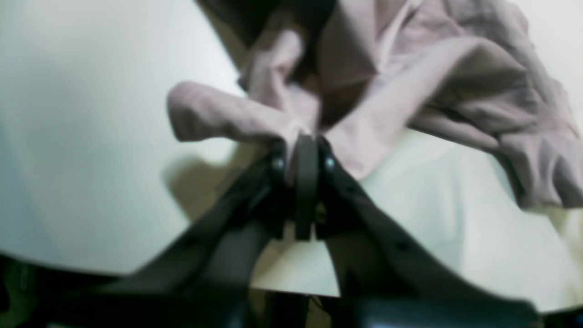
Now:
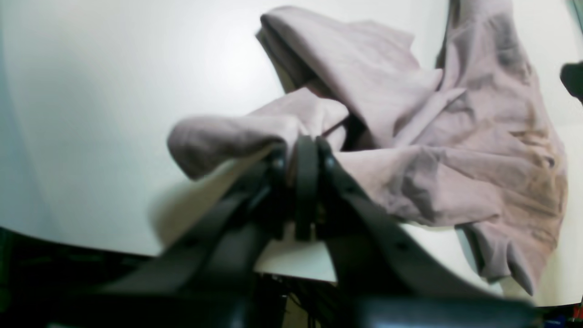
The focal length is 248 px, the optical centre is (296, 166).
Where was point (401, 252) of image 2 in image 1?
on the gripper
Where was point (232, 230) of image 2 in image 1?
on the gripper
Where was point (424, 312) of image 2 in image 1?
on the gripper
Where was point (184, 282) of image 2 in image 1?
on the gripper
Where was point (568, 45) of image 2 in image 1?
out of view
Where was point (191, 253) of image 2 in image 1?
on the gripper
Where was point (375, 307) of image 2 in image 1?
on the gripper
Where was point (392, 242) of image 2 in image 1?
on the gripper
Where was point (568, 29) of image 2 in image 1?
out of view
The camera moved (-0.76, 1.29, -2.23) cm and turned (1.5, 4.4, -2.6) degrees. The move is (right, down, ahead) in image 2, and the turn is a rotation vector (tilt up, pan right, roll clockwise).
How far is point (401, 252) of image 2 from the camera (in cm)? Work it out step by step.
In image 1: it moves with the camera, so can't triangulate
Depth by eye ~ 6.0 cm
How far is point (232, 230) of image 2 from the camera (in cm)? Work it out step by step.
In image 1: it moves with the camera, so can't triangulate
Depth by eye ~ 7.3 cm
